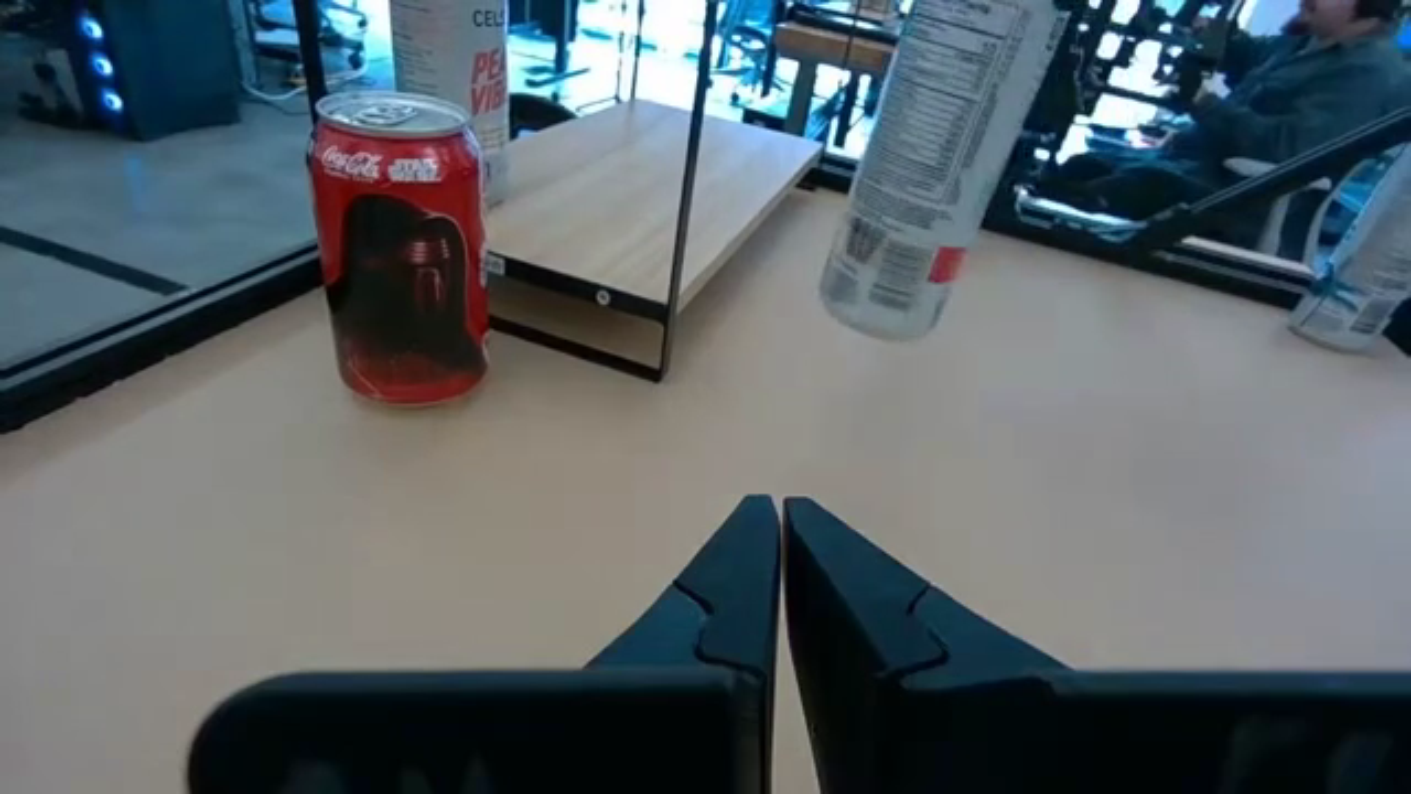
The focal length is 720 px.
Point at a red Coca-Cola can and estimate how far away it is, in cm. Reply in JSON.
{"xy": [402, 250], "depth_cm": 27.0}
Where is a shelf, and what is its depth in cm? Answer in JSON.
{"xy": [640, 197], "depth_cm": 47.3}
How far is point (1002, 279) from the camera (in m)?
0.58
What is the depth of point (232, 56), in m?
2.60
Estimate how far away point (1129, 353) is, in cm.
50.3
